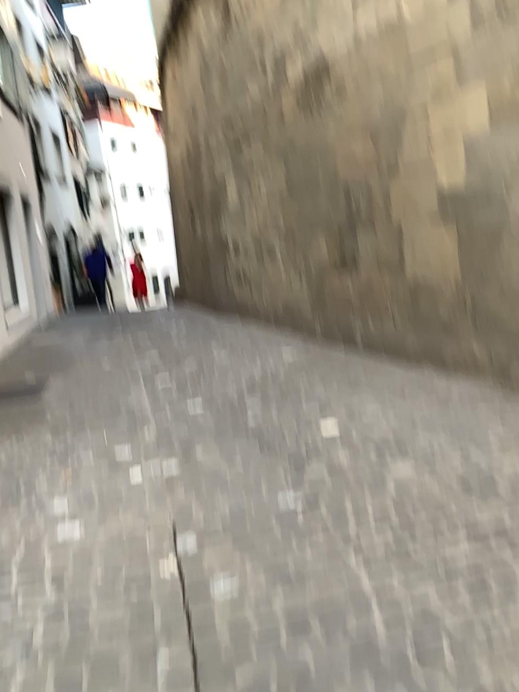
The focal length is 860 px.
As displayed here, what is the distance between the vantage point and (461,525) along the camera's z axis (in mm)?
3583

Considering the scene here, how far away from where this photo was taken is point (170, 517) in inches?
160

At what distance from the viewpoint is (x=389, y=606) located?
2.94 metres

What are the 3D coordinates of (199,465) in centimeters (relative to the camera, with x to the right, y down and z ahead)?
(-34, 67, 485)

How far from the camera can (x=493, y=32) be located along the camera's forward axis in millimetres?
4659

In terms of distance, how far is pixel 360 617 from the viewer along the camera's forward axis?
2874 millimetres

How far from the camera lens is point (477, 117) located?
192 inches

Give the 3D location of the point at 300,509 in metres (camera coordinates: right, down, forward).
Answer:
(0.19, 0.75, 4.01)

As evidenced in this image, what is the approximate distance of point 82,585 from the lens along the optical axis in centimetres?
334

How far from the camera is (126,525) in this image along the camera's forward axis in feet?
13.1

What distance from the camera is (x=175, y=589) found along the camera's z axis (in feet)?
10.7
